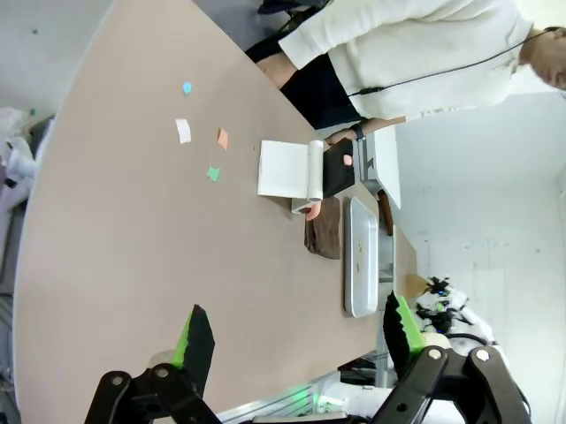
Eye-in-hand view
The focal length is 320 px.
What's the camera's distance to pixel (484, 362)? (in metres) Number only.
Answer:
0.084
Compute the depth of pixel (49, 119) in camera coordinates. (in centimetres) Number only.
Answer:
83.1
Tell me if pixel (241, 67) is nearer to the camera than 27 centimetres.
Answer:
No.
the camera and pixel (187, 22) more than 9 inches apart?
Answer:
Yes.
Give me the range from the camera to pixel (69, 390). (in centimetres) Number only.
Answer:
22.8
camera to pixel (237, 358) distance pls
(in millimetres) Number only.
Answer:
457
